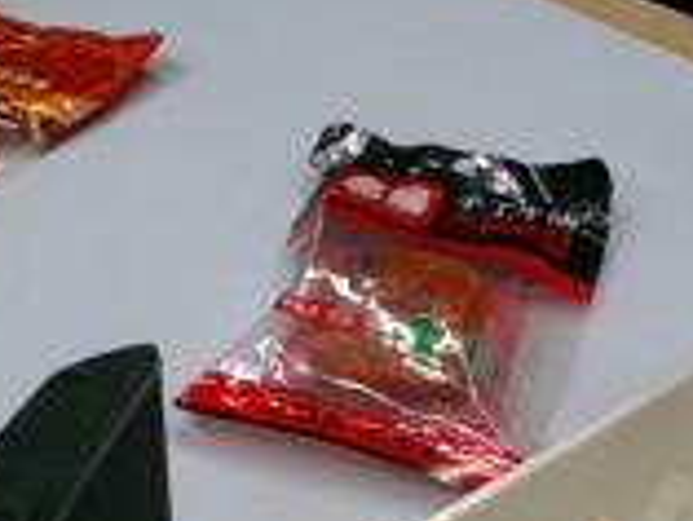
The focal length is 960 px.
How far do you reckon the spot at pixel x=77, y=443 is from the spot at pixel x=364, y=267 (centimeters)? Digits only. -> 24.2
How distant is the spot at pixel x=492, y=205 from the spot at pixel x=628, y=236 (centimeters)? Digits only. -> 5.3
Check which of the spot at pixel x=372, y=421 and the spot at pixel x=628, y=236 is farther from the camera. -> spot at pixel x=628, y=236
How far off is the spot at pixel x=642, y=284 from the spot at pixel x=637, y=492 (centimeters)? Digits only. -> 11.3
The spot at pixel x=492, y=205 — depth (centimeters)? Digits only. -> 35.8
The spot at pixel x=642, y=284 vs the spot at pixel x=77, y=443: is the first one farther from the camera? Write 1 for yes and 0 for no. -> 1
